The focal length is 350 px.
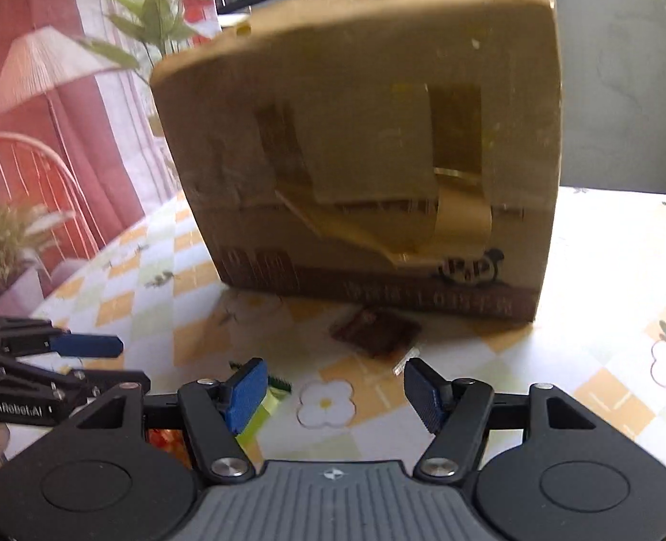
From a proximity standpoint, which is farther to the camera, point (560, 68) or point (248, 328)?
point (248, 328)

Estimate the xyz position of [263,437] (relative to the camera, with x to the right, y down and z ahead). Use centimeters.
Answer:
(-4.4, 10.7, 20.8)

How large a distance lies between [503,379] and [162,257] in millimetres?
429

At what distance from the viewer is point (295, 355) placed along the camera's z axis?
0.264m

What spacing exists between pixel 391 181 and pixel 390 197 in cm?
1.1

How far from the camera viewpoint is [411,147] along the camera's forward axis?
19.2cm

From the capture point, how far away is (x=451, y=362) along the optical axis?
0.228m

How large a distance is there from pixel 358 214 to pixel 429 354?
10.7 centimetres

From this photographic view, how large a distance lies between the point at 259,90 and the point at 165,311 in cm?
24.8

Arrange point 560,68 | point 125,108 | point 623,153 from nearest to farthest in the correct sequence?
point 560,68
point 125,108
point 623,153

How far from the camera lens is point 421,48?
0.154 metres

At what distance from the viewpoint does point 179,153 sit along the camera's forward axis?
0.876 ft

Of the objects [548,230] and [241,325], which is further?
[241,325]

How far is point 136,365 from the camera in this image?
0.282m

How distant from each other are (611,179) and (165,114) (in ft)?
5.537

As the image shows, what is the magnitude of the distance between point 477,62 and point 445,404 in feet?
0.525

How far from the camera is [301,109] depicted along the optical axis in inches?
7.97

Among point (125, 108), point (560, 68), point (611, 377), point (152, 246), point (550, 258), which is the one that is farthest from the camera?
point (125, 108)

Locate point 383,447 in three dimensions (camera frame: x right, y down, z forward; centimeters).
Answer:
(2.9, 10.3, 18.9)

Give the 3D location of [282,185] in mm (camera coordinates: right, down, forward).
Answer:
(-35, -59, 242)

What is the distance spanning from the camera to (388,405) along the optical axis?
21.2cm

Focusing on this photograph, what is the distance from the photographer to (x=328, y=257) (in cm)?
27.1
